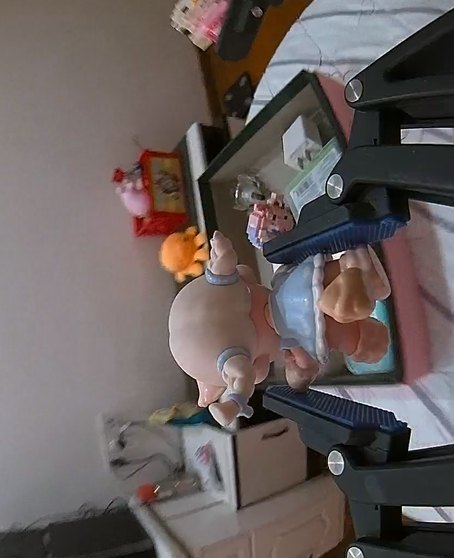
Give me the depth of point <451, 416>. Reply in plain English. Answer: The depth is 202 mm.
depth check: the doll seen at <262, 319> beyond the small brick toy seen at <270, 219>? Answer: Nope
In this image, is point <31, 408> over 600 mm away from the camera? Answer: Yep
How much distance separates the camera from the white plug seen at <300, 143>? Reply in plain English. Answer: I'd estimate 298 mm.
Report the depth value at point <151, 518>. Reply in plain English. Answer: Approximately 921 mm.
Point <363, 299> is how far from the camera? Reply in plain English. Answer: That's 85 mm.
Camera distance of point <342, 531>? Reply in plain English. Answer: It's roughly 996 mm from the lens.
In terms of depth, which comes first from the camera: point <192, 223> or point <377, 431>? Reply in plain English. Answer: Point <377, 431> is closer.
